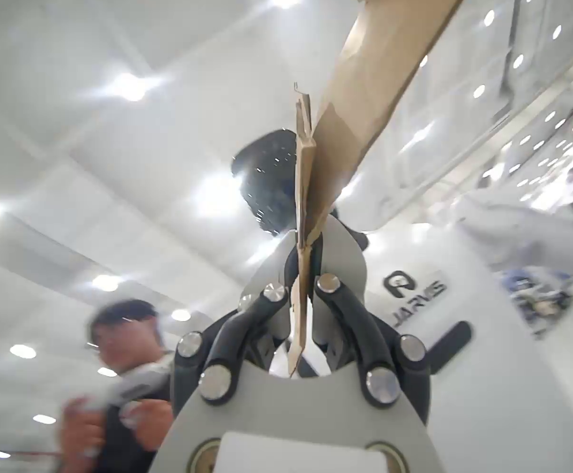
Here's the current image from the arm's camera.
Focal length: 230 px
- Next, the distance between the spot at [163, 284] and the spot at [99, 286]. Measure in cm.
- Looks like 111.3 cm.
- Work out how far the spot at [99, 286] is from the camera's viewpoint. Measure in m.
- The spot at [99, 286] sits about 4.220 m away.
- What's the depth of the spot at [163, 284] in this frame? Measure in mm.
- It's about 4545 mm away.
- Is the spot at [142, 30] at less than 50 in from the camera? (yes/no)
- no
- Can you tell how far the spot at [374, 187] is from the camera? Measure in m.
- Depth: 4.444 m.
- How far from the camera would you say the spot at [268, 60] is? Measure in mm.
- Looks like 2915 mm.
